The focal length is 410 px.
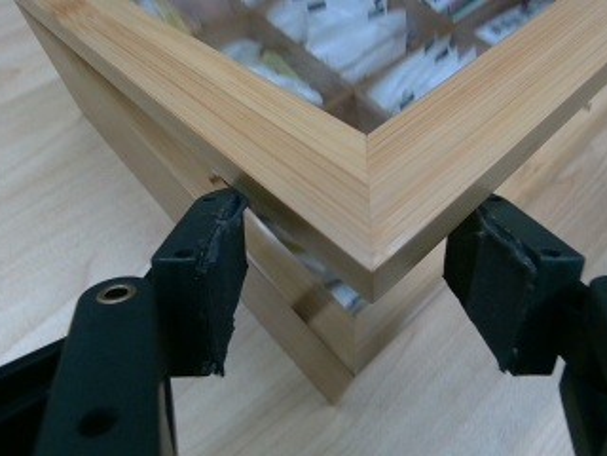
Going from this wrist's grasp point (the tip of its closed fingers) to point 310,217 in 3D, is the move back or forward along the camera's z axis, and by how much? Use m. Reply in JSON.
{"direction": "back", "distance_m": 0.027}

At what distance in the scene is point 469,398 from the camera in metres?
0.179

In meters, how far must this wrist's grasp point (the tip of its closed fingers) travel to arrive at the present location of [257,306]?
0.078

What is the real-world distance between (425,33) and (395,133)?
0.414 feet

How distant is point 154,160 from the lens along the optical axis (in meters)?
0.171

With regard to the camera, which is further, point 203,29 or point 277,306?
point 203,29

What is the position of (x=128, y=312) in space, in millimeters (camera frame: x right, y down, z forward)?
(-29, 14, 68)

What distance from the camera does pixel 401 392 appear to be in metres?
0.180

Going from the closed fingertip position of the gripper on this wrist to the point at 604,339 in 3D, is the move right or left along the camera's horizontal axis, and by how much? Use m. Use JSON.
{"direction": "right", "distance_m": 0.032}

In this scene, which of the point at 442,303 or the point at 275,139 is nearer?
the point at 275,139

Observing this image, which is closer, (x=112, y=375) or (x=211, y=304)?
(x=112, y=375)

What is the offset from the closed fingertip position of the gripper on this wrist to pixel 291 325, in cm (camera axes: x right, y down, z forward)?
(-1.8, 2.6, 2.5)

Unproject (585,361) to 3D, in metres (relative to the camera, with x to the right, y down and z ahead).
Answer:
(0.049, 0.023, 0.069)

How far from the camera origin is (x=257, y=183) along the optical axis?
0.093 meters

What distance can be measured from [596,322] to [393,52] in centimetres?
15.7

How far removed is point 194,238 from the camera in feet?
0.274

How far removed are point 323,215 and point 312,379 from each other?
0.374 ft

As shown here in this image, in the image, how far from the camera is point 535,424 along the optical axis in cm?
17.4

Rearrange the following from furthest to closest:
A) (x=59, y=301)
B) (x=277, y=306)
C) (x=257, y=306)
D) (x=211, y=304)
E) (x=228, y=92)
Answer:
(x=59, y=301)
(x=257, y=306)
(x=277, y=306)
(x=228, y=92)
(x=211, y=304)

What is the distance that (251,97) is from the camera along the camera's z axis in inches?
4.29

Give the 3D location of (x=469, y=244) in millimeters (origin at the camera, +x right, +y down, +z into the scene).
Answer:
(38, 4, 93)

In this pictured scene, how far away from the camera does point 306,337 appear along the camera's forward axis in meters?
0.132

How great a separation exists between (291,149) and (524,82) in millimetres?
62

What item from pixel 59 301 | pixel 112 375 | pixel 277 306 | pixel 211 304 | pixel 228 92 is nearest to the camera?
pixel 112 375

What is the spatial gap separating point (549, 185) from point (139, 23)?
22.9cm

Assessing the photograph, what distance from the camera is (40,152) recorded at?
0.792 feet

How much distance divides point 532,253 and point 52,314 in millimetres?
203
